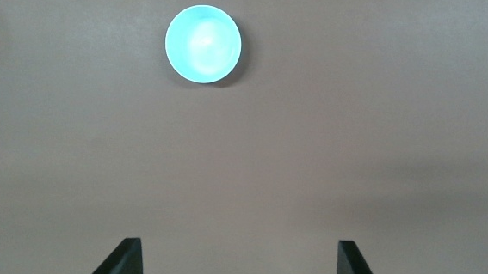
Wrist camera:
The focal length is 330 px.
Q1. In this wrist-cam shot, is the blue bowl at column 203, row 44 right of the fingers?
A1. nope

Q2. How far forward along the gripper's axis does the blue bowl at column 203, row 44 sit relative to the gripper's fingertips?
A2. about 41.1 centimeters

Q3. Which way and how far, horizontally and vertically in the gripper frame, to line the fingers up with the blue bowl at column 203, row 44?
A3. 8.7 centimeters left, 15.1 centimeters up

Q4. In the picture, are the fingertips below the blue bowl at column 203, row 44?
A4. yep

